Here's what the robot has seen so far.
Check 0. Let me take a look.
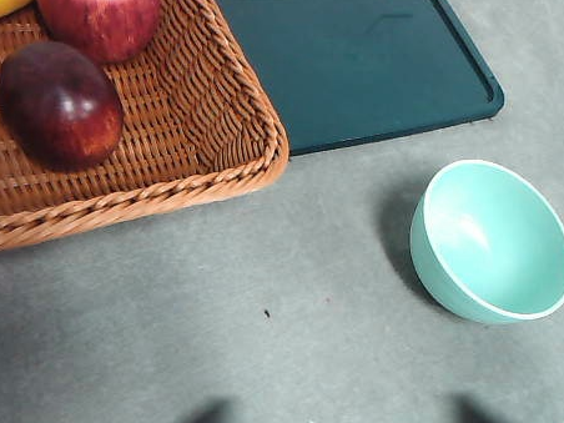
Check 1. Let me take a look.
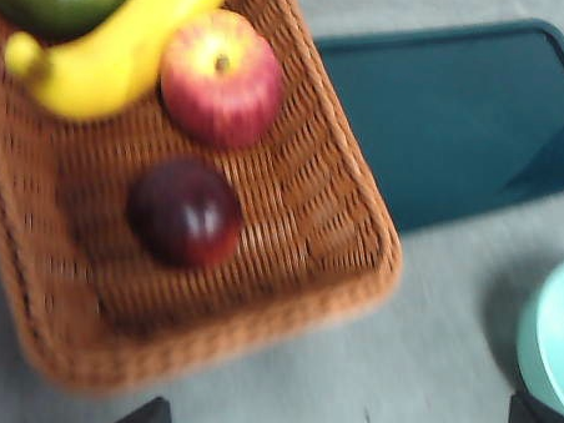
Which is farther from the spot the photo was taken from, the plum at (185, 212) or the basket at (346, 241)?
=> The basket is deeper.
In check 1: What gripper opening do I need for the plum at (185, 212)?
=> Somewhere near 5.4 centimetres.
